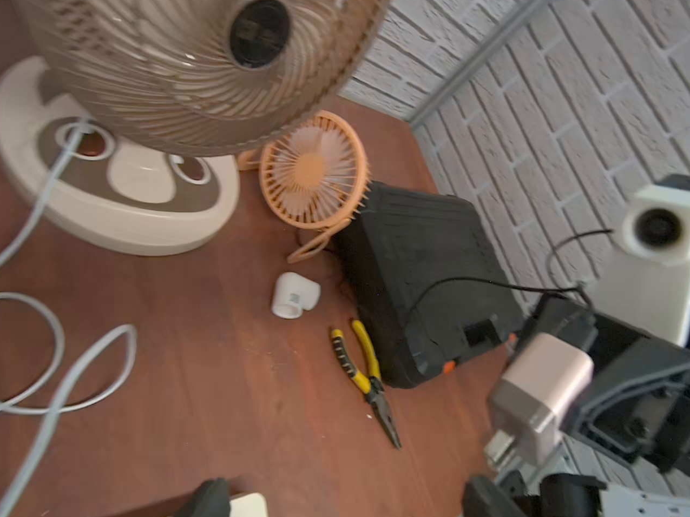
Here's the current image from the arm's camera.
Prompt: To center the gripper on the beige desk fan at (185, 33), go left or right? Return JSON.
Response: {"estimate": "left"}

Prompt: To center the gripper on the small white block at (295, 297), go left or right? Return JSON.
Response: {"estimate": "left"}

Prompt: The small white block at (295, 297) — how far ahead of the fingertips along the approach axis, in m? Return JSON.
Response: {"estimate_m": 0.294}

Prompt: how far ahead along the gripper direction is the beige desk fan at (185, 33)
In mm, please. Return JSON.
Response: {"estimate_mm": 189}

